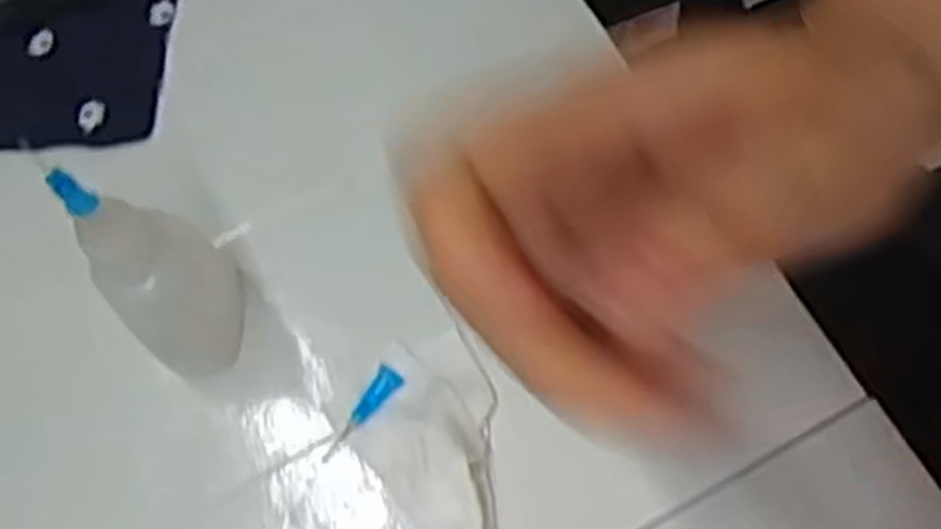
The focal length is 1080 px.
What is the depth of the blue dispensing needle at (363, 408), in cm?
29.2
